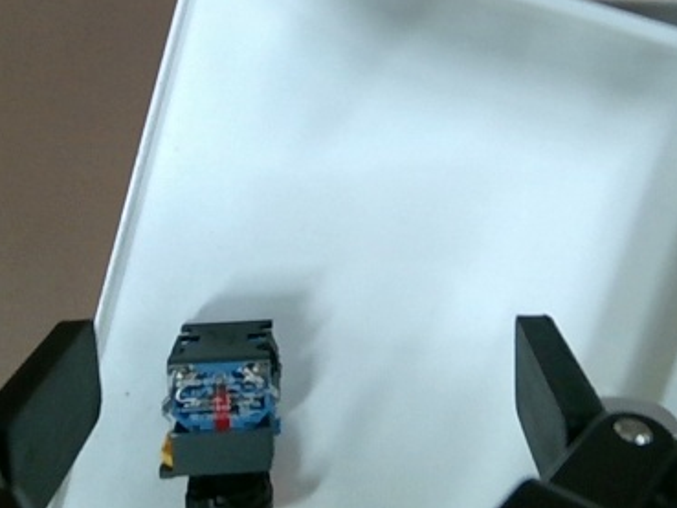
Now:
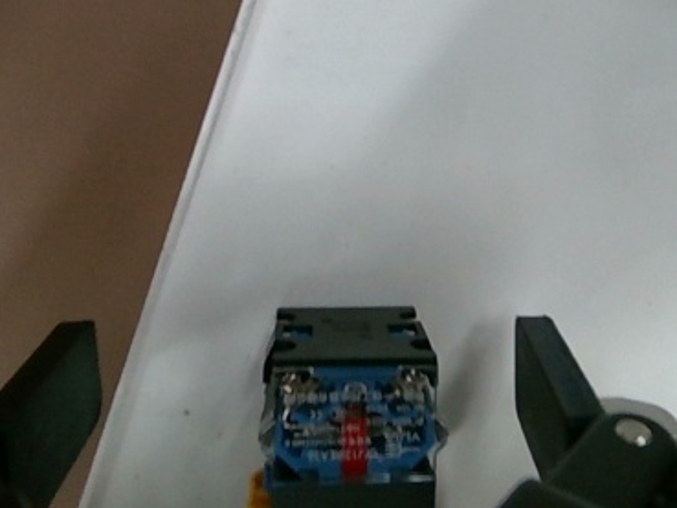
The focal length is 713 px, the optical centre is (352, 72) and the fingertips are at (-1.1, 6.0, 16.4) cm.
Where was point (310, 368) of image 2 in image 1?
[190, 365]
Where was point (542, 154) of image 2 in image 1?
[351, 217]
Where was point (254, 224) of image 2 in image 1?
[162, 270]
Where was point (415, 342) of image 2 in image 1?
[260, 345]
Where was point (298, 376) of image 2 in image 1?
[184, 369]
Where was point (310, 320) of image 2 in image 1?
[200, 332]
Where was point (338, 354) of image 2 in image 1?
[210, 355]
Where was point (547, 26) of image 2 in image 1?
[352, 136]
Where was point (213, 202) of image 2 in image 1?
[135, 257]
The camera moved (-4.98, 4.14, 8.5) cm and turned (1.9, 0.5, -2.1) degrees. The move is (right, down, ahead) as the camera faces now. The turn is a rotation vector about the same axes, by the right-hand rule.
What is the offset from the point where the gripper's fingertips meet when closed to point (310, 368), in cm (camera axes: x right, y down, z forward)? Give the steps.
Same point in image 1: (190, 365)
Lens distortion: small
With the camera's turn undone = (190, 365) rotated by (-1.9, -0.5, 2.1) degrees = (170, 387)
Shift in x = 170 - 310 = -140 px
Pixels from centre = 170 - 352 = -182 px
Depth = (focal length · move right - pixels from centre · move ahead) / shift = (713 · (-4.98) - (-182) · 8.5) / (-140) = (-3550.74 - (-1547)) / (-140) = -2003.74 / (-140) = 14.3 cm
Right of the camera = (x - centre x) · depth / focal length = (310 - 352) · 14.3 / 713 = -0.8 cm
Down from the camera = (y - centre y) · depth / focal length = (368 - 72) · 14.3 / 713 = 5.9 cm
From the fingertips = (right, down, depth) - fingertips = (-0.8, 5.9, 14.3) - (-1.1, 6.0, 16.4) = (0.3, -0.1, -2.1) cm
Is that point where the fingertips would close? yes
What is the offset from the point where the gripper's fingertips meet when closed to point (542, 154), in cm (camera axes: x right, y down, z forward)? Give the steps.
Same point in image 1: (351, 217)
Lens distortion: small
With the camera's turn undone = (351, 217) rotated by (-1.9, -0.5, 2.1) degrees = (339, 242)
Shift in x = 339 - 542 = -203 px
Pixels from centre = 339 - 352 = -13 px
Depth = (focal length · move right - pixels from centre · move ahead) / shift = (713 · (-4.98) - (-13) · 8.5) / (-203) = (-3550.74 - (-110.5)) / (-203) = -3440.24 / (-203) = 16.9 cm
Right of the camera = (x - centre x) · depth / focal length = (542 - 352) · 16.9 / 713 = 4.5 cm
Down from the camera = (y - centre y) · depth / focal length = (154 - 72) · 16.9 / 713 = 1.9 cm
From the fingertips = (right, down, depth) - fingertips = (4.5, 1.9, 16.9) - (-1.1, 6.0, 16.4) = (5.6, -4.1, 0.5) cm
Is that point where the fingertips would close? no
